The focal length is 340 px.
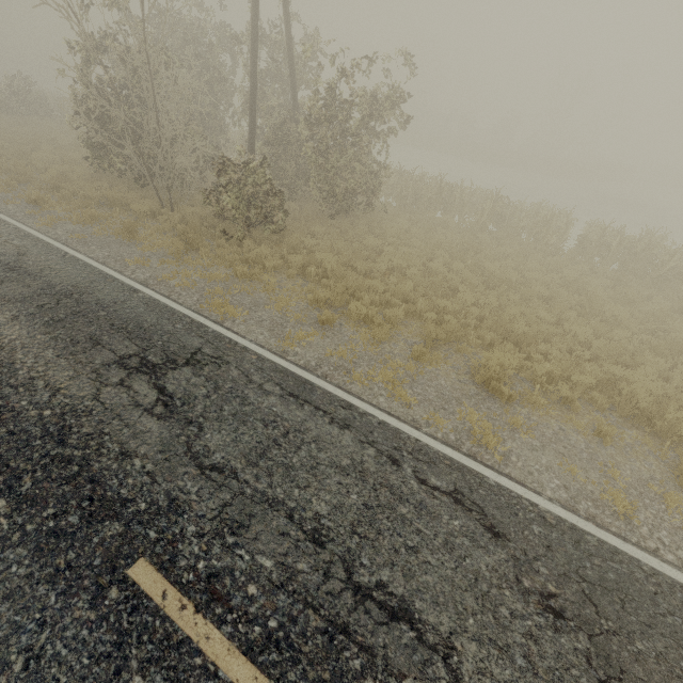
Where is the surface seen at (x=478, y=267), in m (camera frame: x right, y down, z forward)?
(5.07, -2.74, 12.62)

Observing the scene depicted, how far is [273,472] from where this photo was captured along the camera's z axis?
4.66 meters

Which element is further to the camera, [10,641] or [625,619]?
[625,619]

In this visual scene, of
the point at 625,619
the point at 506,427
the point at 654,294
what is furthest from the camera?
the point at 654,294

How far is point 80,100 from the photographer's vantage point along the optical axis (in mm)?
12430

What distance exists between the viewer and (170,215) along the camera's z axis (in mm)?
11984

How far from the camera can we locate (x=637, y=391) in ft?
22.2

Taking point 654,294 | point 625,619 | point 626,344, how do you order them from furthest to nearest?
1. point 654,294
2. point 626,344
3. point 625,619

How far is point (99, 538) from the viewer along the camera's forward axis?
373cm

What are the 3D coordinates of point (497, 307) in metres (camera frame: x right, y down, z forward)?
(4.65, -1.00, 10.16)

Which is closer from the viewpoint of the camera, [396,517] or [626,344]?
[396,517]

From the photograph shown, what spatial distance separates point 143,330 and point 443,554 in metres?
6.44

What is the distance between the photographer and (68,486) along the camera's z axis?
13.5 ft

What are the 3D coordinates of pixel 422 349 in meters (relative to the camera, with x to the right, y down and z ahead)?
(1.77, 0.18, 7.48)

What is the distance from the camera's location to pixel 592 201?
29.1 meters

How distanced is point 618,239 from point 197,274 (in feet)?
51.2

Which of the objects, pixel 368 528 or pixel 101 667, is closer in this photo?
pixel 101 667

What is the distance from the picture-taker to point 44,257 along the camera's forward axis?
8602 mm

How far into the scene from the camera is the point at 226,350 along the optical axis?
6.67 m

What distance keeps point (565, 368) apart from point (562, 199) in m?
27.4

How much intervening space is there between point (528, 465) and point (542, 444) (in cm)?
67

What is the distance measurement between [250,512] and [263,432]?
48.5 inches

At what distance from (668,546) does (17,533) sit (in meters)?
8.19
